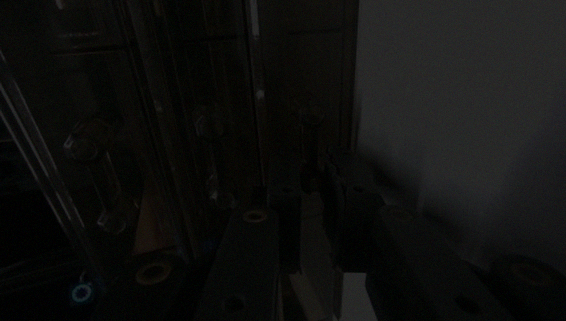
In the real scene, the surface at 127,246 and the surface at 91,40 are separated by 6.0 cm, point to point.
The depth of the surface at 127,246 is 9.0 cm.
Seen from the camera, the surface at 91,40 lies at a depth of 6.7 cm.
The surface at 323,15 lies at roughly 7.9 cm from the camera.
